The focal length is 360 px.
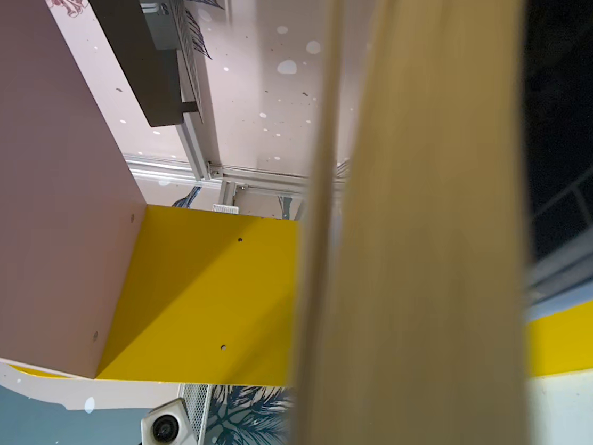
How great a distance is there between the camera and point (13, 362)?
28.9 centimetres

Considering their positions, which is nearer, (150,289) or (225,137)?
(150,289)

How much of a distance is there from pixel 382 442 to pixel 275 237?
41.6 cm

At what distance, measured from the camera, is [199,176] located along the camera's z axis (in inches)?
32.92

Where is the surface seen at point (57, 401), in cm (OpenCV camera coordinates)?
(-44.2, 31.2, 75.5)

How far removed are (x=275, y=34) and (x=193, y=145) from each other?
11.52 inches

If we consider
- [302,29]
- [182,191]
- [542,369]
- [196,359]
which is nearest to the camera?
[542,369]

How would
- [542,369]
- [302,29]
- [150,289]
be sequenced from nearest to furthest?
[542,369] → [150,289] → [302,29]

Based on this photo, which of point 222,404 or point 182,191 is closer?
point 222,404

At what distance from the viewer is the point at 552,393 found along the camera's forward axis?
0.263 metres

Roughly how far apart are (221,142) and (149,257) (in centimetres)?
37.2

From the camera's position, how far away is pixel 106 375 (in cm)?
42.2

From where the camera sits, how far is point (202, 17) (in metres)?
0.505

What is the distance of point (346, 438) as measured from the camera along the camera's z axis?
76 millimetres

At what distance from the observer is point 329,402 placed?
0.092 meters

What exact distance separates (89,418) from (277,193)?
1.815 ft

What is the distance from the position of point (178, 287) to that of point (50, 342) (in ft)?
0.497

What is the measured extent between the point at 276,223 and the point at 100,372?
25.1 cm

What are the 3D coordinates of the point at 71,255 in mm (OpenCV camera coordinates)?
(-193, 25, 341)

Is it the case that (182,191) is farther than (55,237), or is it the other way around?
(182,191)

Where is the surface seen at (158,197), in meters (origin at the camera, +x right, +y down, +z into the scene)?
(-0.307, -0.057, 0.859)

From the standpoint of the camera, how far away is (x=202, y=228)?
0.500 m

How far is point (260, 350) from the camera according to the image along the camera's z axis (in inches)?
17.45
